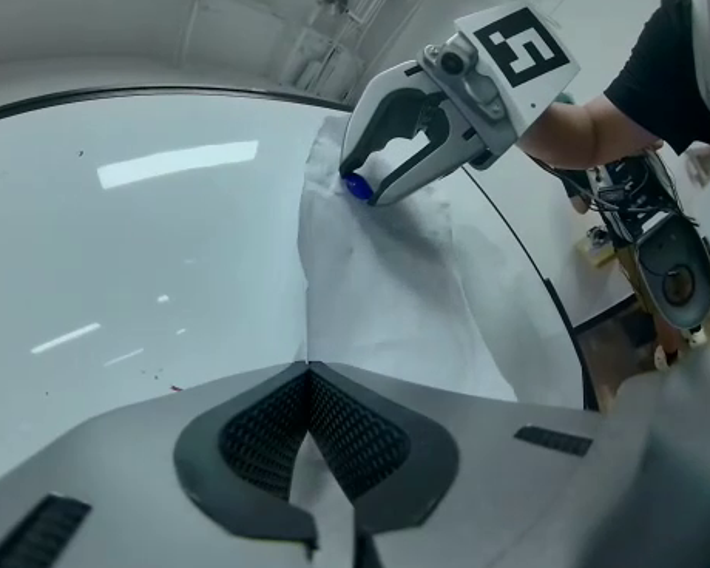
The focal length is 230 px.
In this image, the depth of the point at (x=179, y=164) is roughly 121 millimetres.
Taking depth into account, the point at (x=179, y=164) and the point at (x=309, y=113) are 206 millimetres apart.
Looking at the point at (x=309, y=113) and the point at (x=266, y=281), the camera sits closer to the point at (x=266, y=281).
The camera is separated from the point at (x=159, y=165) by 111 millimetres.
Looking through the camera, the point at (x=490, y=74) is about 119 millimetres away.
